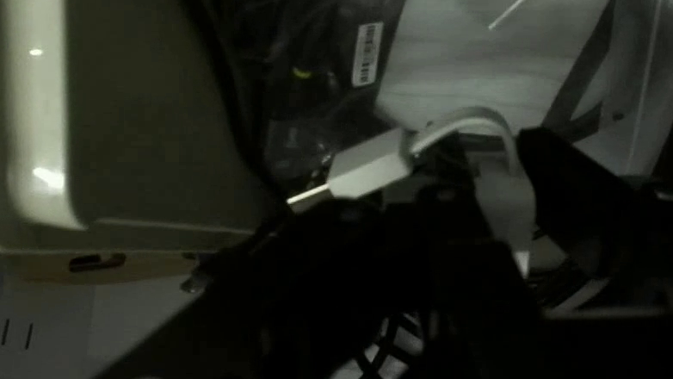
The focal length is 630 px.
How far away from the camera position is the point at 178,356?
9.0cm

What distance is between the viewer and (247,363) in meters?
0.09

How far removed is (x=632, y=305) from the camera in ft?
0.31

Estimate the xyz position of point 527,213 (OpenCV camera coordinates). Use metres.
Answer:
(0.042, 0.005, 0.135)

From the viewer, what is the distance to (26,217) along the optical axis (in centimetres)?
17.7

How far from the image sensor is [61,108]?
16.8 centimetres

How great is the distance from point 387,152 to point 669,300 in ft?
0.26

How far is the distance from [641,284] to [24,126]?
0.15 meters

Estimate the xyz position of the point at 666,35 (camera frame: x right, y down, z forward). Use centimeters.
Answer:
(9.4, -4.4, 17.0)

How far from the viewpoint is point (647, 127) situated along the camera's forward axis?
0.19m

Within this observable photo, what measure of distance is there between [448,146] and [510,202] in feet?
0.08

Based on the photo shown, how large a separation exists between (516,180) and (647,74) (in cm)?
7.3

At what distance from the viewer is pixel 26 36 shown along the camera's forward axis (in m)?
0.16

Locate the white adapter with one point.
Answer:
(507, 200)

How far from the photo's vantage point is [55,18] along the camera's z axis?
16.0 centimetres
